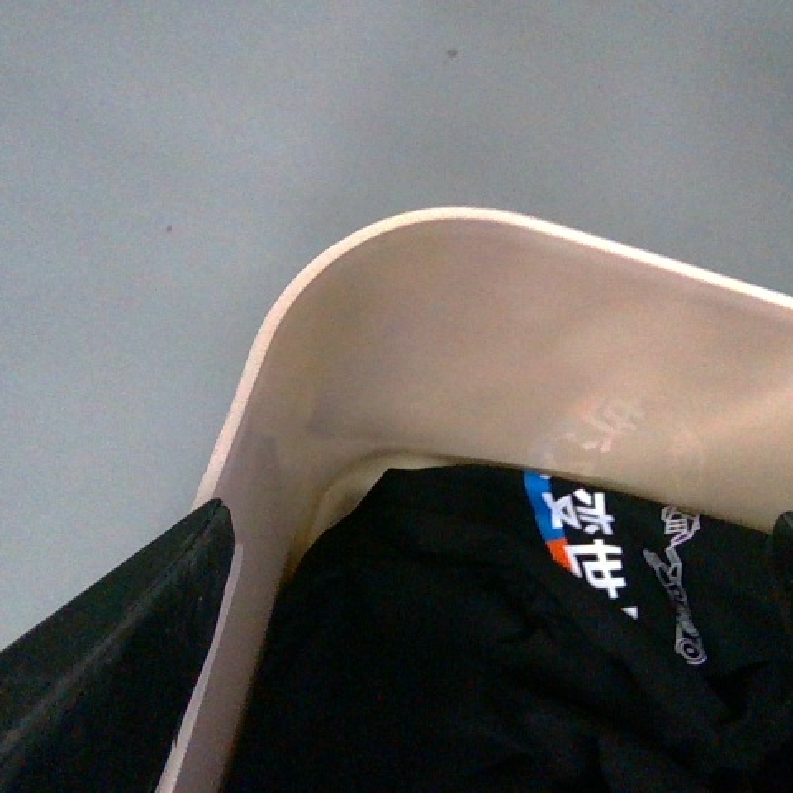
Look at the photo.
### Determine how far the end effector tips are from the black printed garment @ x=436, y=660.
about 201 millimetres

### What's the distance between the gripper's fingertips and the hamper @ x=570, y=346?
about 111 millimetres

